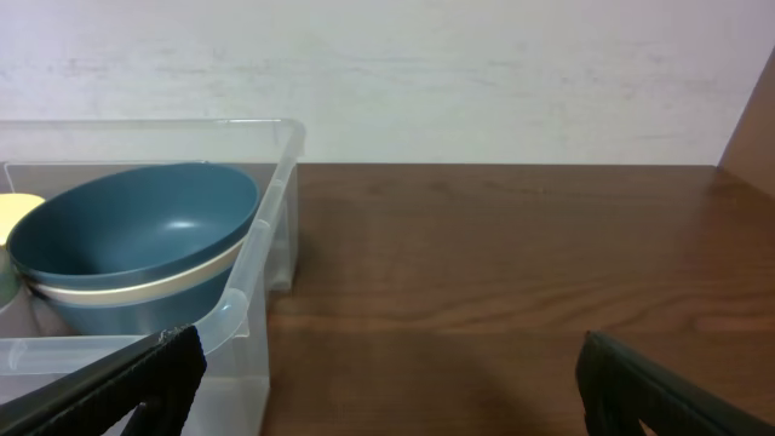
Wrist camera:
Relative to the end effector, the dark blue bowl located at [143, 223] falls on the left.
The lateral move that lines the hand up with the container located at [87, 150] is 282 millimeters left.
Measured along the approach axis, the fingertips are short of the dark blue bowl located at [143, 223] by 247 millimeters.
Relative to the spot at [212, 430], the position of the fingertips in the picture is higher.
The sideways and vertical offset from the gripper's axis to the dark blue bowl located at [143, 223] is 221 millimeters left and 82 millimeters down.
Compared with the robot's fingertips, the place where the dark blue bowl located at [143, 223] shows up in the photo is higher.
